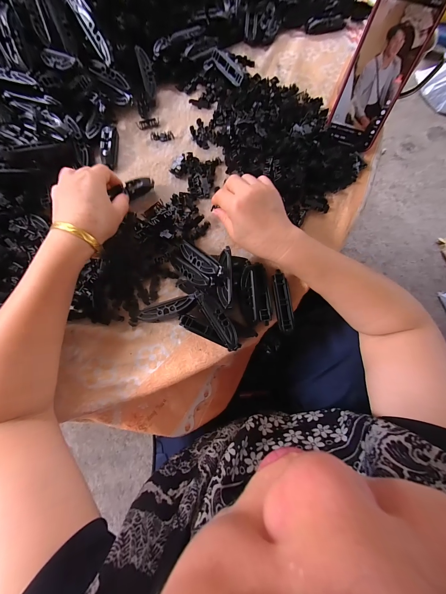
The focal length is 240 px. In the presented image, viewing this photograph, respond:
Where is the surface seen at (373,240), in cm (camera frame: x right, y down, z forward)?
(65.2, -24.6, 102.0)

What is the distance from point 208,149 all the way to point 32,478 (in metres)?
0.438

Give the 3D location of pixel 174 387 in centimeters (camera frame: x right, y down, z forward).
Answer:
(-6.7, 12.6, 32.5)

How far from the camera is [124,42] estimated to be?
0.344 m

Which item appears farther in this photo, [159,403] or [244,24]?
[244,24]

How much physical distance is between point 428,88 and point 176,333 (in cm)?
151.2

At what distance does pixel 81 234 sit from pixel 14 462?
215 millimetres

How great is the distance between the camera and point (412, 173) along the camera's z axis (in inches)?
40.16

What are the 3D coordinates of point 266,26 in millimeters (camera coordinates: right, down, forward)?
(70, -443, 385)

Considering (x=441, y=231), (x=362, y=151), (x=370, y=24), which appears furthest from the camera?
(x=441, y=231)

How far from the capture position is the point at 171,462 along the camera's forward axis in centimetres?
28.1

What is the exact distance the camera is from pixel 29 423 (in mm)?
240

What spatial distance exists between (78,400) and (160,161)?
34.6cm

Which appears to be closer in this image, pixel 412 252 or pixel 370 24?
pixel 370 24

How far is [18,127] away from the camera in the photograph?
1.042ft

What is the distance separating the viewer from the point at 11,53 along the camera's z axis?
0.317 meters

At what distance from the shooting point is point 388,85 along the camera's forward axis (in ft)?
1.001

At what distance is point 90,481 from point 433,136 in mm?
1990

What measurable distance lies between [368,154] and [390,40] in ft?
0.395

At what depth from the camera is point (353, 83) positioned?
314mm

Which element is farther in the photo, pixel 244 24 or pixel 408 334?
pixel 244 24

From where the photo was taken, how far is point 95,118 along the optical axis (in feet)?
1.138

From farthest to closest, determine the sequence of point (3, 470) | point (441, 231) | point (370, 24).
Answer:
point (441, 231) > point (370, 24) > point (3, 470)
